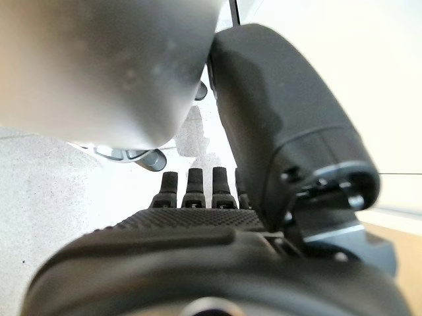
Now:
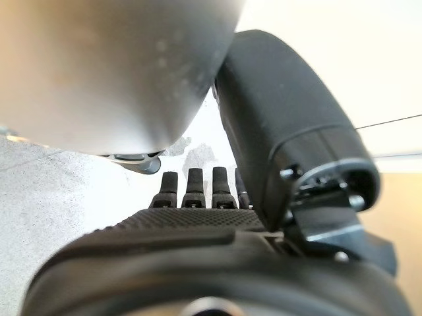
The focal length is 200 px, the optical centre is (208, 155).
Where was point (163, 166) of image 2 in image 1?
[167, 164]
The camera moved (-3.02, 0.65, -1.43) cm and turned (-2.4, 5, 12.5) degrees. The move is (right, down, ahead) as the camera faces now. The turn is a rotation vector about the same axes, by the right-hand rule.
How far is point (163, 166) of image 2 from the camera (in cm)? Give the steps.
Same point in image 1: (167, 164)
Lens distortion: small
Without the rotation = (167, 164) rotated by (2.4, -5, -12.5) degrees = (151, 167)
Disparity in x = 151 - 163 = -12 px
Pixels from centre = 151 - 208 = -57 px
Depth = (focal length × move right - pixels from centre × move ahead) / disparity = (200 × (-3.02) - (-57) × (-1.43)) / (-12) = (-604 - 81.51) / (-12) = -685.51 / (-12) = 57.1 cm
